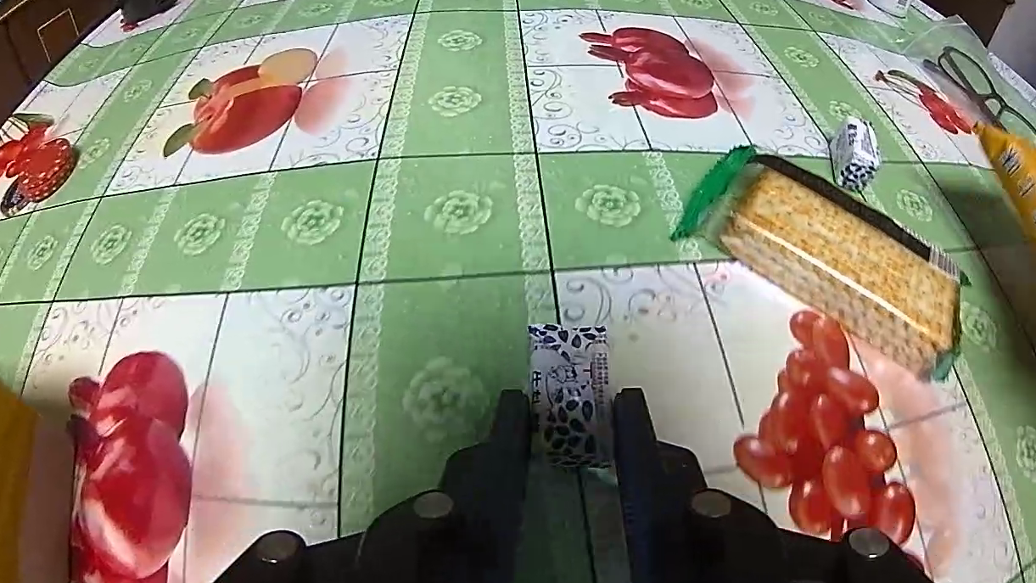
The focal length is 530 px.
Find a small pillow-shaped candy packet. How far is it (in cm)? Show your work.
Location: (567, 392)
Endpoints: (567, 327), (573, 468)
Span in the image = √((573 - 567)² + (468 - 327)²) = 141 px
Real span ≈ 3.7 cm
Depth = focal length × real span / span in the image = 530 × 3.7 / 141 = 13.9 cm
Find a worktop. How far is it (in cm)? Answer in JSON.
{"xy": [442, 222], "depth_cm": 17.0}
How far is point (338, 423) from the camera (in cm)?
12.5
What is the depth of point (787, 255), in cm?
15.3
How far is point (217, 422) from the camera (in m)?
0.119
